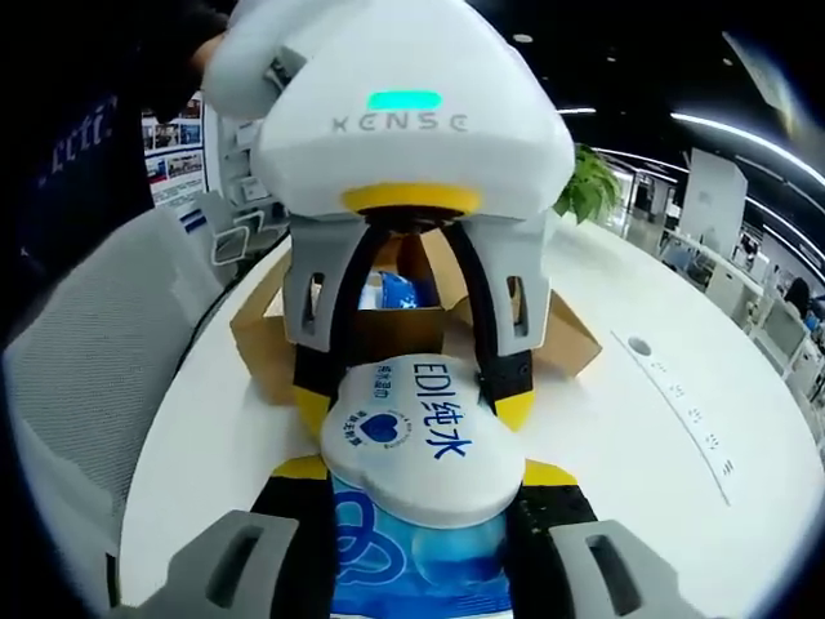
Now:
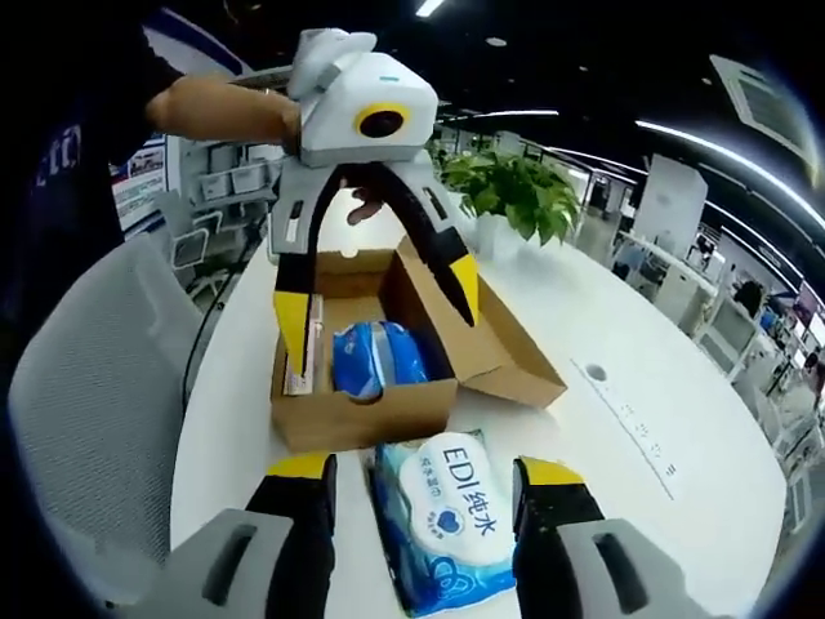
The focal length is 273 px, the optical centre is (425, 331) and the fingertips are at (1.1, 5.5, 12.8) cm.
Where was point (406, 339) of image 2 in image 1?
[404, 284]
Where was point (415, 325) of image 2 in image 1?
[419, 274]
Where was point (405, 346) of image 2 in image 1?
[400, 287]
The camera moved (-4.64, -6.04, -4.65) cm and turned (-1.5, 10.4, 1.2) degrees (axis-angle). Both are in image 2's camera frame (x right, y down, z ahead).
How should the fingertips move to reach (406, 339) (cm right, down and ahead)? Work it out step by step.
In image 1: (404, 284)
Lens distortion: small
Without the rotation = (404, 284) rotated by (1.5, -10.4, -1.2) degrees = (352, 276)
Shift in y = 276 - 339 = -63 px
Pixels from centre = 276 - 331 = -55 px
Depth = (focal length · move down - pixels from centre · move ahead) / shift = (273 · (-6.04) - (-55) · (-4.65)) / (-63) = (-1648.92 - 255.75) / (-63) = -1904.67 / (-63) = 30.2 cm
Right of the camera = (x - centre x) · depth / focal length = (406 - 425) · 30.2 / 273 = -2.1 cm
Down from the camera = (y - centre y) · depth / focal length = (339 - 331) · 30.2 / 273 = 0.9 cm
From the fingertips = (right, down, depth) - fingertips = (-2.1, 0.9, 30.2) - (1.1, 5.5, 12.8) = (-3.2, -4.6, 17.4) cm
Would the fingertips close on that exact spot? no
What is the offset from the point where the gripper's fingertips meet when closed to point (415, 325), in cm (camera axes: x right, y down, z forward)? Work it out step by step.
In image 1: (419, 274)
Lens distortion: small
Without the rotation = (419, 274) rotated by (1.5, -10.4, -1.2) degrees = (367, 266)
Shift in y = 266 - 325 = -59 px
Pixels from centre = 266 - 331 = -65 px
Depth = (focal length · move down - pixels from centre · move ahead) / shift = (273 · (-6.04) - (-65) · (-4.65)) / (-59) = (-1648.92 - 302.25) / (-59) = -1951.17 / (-59) = 33.1 cm
Right of the camera = (x - centre x) · depth / focal length = (415 - 425) · 33.1 / 273 = -1.2 cm
Down from the camera = (y - centre y) · depth / focal length = (325 - 331) · 33.1 / 273 = -0.7 cm
From the fingertips = (right, down, depth) - fingertips = (-1.2, -0.7, 33.1) - (1.1, 5.5, 12.8) = (-2.3, -6.2, 20.3) cm
Would the fingertips close on that exact spot? no
